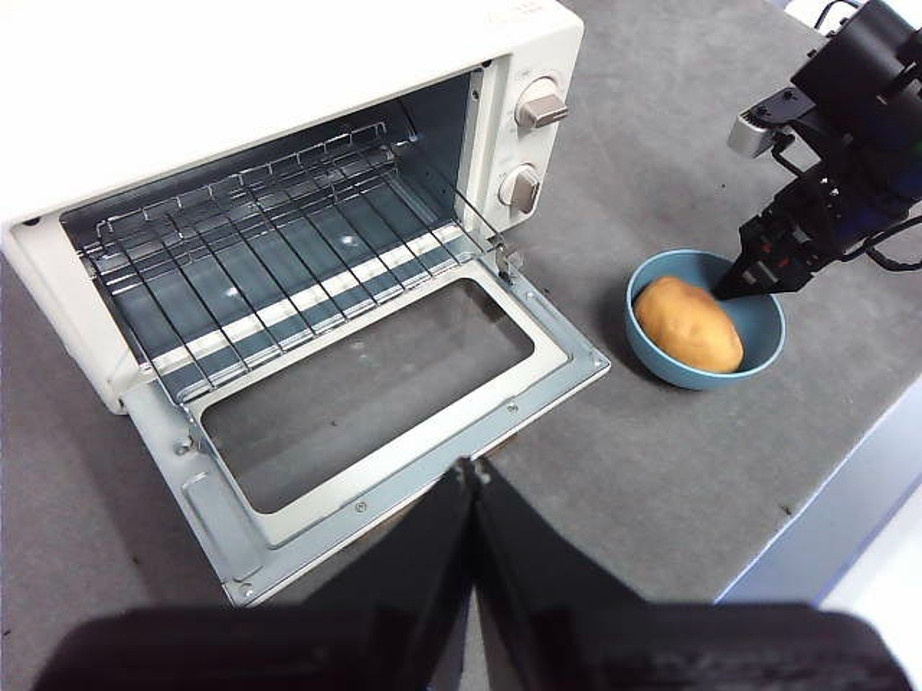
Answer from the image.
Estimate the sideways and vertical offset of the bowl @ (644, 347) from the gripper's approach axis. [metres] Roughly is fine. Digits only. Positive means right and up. [0.13, -0.10]
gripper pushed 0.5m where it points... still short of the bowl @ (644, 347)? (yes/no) No.
